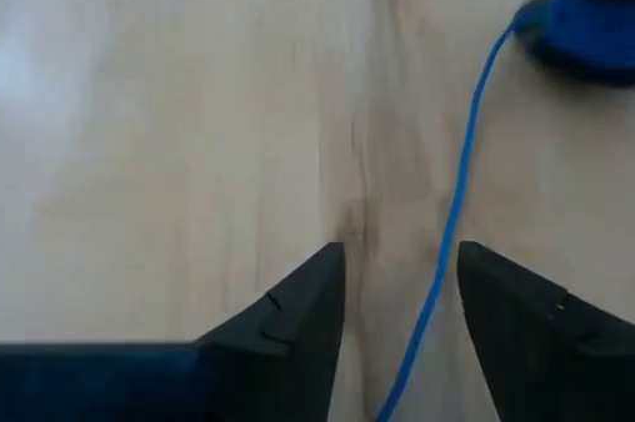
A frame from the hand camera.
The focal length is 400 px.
Where do I need to move, side to side and up and down, to be pointing at the black spool at 563,60? Answer: 68 millimetres right / 50 millimetres up.
How far does the hand have to reach forward to get level with the black spool at 563,60? Answer: 71 millimetres.
